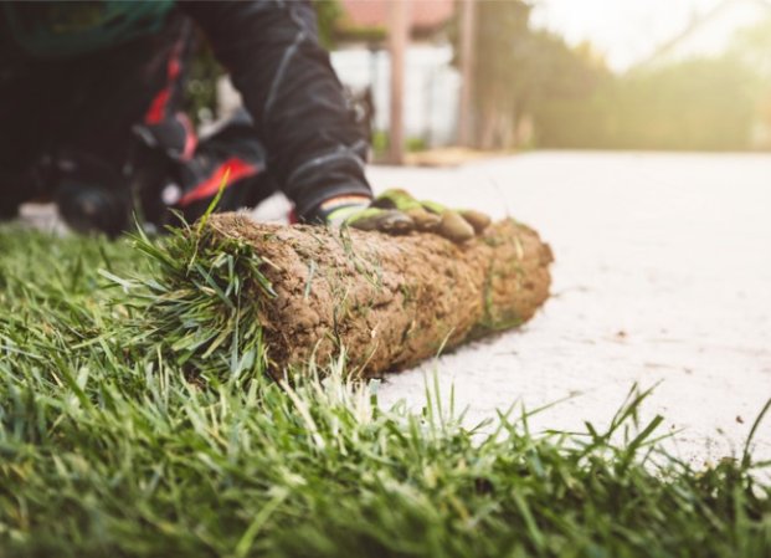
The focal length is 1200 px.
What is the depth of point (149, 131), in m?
2.162
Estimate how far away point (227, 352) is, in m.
1.256
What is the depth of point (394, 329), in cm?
135.4
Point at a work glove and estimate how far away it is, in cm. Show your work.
Position in the image: (410, 216)
Opposite edges: (329, 211), (489, 223)
Apparent size = √((489 − 329)² + (223 − 211)²) = 160 px
Real size ≈ 20.0 cm
Depth = focal length × real size / apparent size = 1200 × 20.0 / 160 = 150.0 cm
